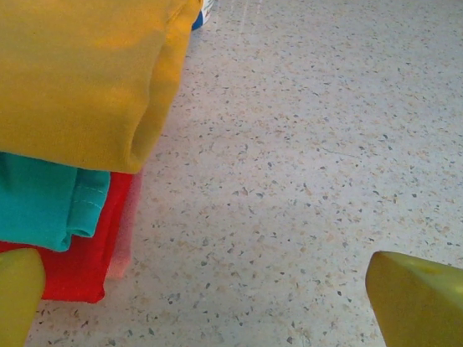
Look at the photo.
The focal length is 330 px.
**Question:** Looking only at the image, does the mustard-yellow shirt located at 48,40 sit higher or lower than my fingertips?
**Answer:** Higher.

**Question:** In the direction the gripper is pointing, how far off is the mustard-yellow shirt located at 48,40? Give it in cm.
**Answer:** 4cm.

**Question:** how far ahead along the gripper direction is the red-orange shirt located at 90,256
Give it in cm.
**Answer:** 3cm.

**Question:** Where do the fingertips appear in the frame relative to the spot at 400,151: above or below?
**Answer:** Below.

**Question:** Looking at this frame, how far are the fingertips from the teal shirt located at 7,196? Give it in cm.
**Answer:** 7cm.

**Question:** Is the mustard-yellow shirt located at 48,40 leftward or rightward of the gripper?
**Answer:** Left.

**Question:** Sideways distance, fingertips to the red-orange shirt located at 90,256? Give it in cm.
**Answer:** Left by 5cm.

